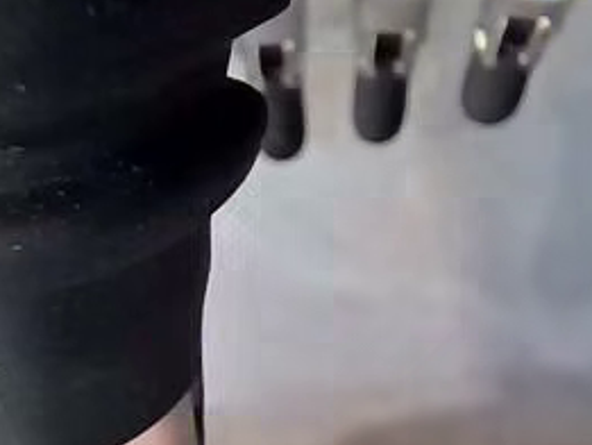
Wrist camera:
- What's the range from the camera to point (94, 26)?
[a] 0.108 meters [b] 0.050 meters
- b
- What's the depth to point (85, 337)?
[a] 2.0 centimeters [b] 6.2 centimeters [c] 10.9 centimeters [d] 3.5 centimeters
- b
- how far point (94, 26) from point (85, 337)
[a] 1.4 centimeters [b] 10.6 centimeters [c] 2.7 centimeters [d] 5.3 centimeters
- c
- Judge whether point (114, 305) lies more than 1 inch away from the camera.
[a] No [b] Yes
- b
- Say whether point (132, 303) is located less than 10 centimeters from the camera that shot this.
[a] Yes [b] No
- a
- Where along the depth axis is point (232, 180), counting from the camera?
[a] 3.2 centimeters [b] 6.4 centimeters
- b
